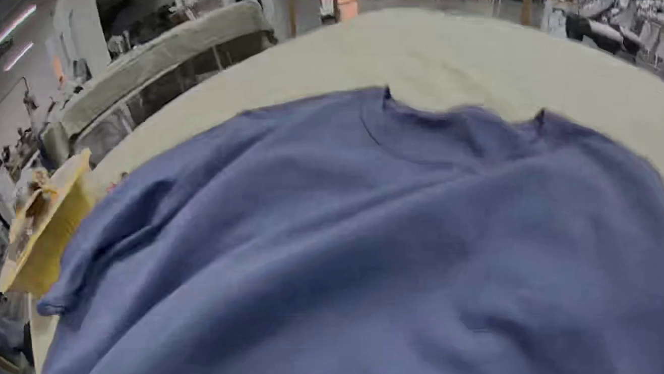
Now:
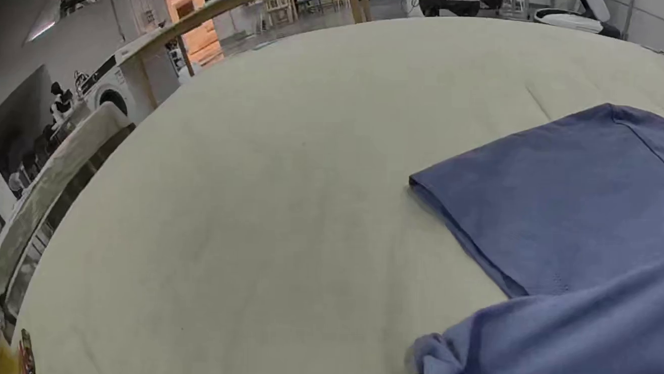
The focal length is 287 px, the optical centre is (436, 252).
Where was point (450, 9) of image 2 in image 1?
[594, 40]
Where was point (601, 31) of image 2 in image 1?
out of view
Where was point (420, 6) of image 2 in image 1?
[565, 27]
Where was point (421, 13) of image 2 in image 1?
[565, 34]
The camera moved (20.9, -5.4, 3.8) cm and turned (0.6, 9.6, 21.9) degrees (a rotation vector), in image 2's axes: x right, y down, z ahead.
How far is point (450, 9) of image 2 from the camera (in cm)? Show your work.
In image 1: (594, 40)
Lens distortion: too large to triangulate
Estimated depth: about 254.5 cm
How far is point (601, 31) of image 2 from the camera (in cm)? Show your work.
In image 1: out of view, so can't triangulate
Estimated depth: about 156.0 cm
